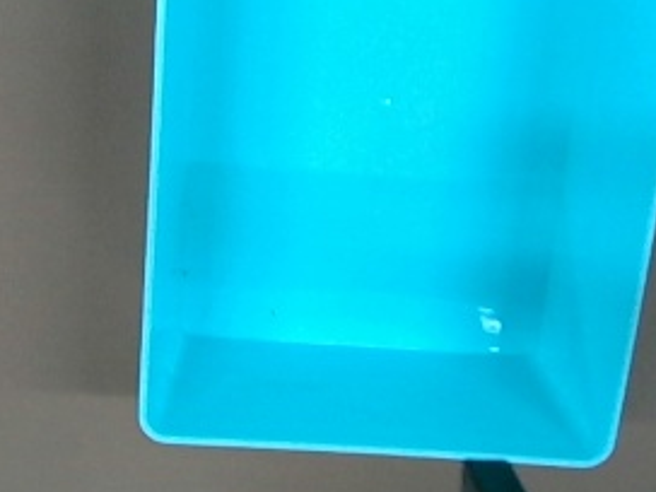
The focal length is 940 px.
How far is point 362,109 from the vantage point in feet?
1.691

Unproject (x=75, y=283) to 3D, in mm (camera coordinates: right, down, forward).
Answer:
(-146, 21, 536)

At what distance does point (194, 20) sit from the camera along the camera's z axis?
475 mm

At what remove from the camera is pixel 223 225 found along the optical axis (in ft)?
1.748

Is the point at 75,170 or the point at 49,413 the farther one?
the point at 49,413

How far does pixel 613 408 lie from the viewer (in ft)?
1.549

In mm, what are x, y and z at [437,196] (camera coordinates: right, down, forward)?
(61, -29, 536)

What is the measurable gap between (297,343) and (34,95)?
0.684ft

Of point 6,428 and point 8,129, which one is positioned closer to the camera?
point 8,129

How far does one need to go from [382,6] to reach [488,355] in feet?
0.706

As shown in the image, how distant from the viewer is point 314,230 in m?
0.538

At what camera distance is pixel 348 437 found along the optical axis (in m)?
0.476

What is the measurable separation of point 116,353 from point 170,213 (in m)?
0.131

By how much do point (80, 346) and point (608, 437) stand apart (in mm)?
292

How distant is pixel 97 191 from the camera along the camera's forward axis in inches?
20.39

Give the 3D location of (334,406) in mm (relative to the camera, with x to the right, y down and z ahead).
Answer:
(2, 82, 501)

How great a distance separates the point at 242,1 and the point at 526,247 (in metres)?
0.215

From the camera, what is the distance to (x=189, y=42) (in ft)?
1.532

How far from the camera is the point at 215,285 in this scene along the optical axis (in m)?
0.545

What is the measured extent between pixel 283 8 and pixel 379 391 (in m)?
0.213
